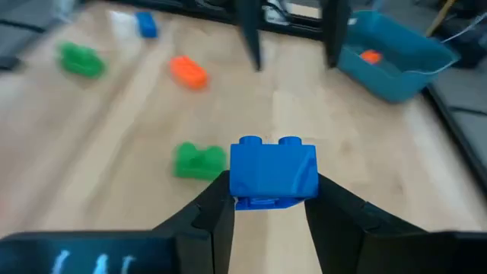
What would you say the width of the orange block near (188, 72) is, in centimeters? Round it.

4 centimeters

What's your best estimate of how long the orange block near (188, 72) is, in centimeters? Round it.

7 centimeters

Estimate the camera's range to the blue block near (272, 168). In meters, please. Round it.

0.08 meters

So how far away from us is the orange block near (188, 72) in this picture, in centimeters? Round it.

39 centimeters

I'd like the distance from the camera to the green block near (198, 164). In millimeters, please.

283 millimeters

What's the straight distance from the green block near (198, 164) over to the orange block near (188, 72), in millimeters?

176 millimeters

